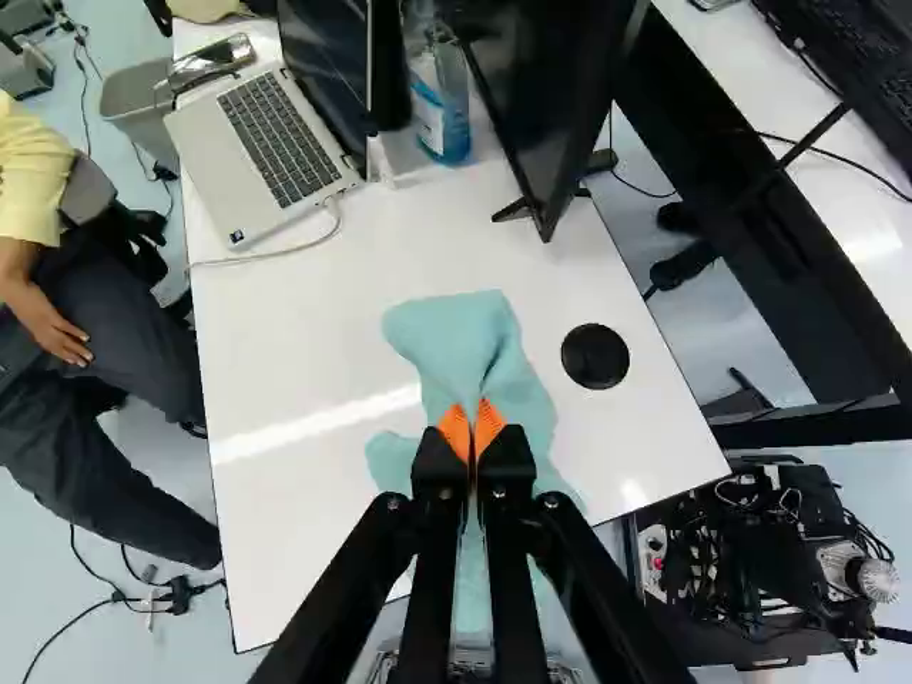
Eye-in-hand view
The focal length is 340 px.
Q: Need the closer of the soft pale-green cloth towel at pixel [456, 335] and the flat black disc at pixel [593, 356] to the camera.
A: soft pale-green cloth towel
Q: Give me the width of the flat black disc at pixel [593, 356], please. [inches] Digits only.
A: 3.5
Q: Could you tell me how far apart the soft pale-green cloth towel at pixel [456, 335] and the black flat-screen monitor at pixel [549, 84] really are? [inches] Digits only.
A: 11.1
